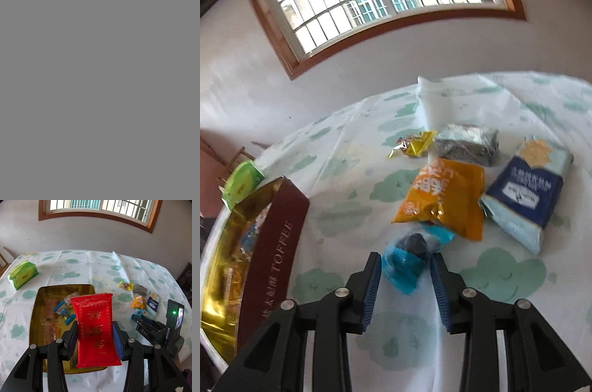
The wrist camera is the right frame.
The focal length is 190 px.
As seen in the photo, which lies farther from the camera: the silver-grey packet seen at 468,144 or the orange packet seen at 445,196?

the silver-grey packet

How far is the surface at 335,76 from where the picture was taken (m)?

0.959 metres

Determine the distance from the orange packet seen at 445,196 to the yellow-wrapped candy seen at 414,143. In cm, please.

9.3 centimetres

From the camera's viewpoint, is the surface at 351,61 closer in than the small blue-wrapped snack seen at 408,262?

no

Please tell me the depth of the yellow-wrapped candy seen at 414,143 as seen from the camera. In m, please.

0.197 metres

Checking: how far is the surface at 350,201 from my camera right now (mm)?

202 millimetres

